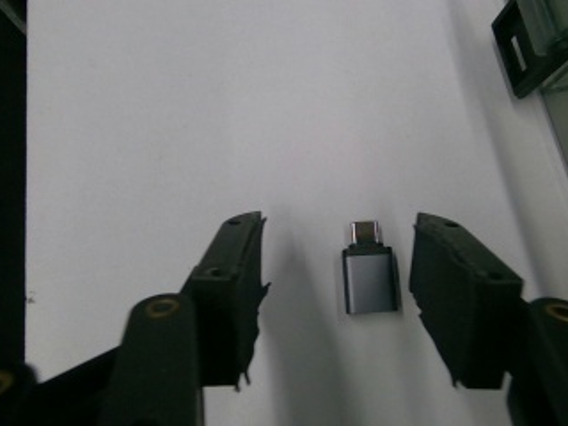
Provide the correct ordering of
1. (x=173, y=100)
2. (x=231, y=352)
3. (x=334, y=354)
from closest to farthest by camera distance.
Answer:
(x=231, y=352), (x=334, y=354), (x=173, y=100)

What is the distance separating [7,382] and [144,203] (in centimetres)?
7.6

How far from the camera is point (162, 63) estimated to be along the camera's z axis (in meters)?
0.138

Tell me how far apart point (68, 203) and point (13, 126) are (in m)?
0.051

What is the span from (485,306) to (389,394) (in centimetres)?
5.5

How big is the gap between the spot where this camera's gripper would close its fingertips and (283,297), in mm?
23

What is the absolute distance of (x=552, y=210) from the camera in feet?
0.375

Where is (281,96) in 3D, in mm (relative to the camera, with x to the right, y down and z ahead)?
(-1, -39, 131)

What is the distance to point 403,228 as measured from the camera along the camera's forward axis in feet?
0.384

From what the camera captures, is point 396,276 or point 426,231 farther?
point 396,276

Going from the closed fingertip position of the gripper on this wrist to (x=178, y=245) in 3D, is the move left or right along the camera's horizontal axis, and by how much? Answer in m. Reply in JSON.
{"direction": "left", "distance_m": 0.046}

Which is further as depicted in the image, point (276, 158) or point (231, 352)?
point (276, 158)

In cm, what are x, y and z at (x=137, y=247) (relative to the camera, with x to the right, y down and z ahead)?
(-4.6, 1.1, 12.3)

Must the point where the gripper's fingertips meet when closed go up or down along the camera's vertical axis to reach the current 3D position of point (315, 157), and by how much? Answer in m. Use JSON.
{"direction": "up", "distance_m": 0.025}

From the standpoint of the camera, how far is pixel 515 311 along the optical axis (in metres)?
0.064

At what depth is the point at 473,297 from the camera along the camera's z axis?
0.213ft

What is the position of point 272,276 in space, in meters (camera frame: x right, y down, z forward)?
(-0.003, 0.019, 0.117)

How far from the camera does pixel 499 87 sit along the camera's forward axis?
0.125 metres

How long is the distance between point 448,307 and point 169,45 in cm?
12.6

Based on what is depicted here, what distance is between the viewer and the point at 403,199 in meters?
0.119

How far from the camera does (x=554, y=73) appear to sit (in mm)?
108

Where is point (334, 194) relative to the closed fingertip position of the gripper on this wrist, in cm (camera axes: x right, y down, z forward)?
(0.3, -1.2, 1.0)

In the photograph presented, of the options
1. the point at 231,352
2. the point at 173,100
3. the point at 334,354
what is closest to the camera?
the point at 231,352

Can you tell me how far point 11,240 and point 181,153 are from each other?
0.223 ft

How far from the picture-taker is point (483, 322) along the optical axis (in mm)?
65

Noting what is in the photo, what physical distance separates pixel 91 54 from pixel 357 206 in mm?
110

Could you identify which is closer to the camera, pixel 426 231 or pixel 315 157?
pixel 426 231
